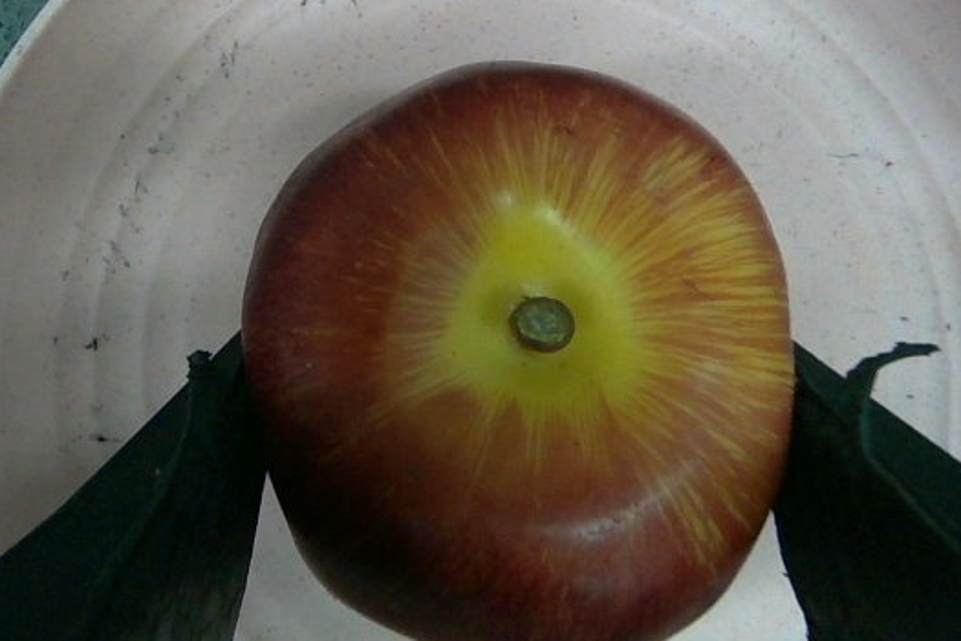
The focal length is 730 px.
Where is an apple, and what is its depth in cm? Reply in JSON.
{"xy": [517, 334], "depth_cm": 7.8}
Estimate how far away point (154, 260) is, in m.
0.145
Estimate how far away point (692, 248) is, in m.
0.082
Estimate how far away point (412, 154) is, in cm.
8.3
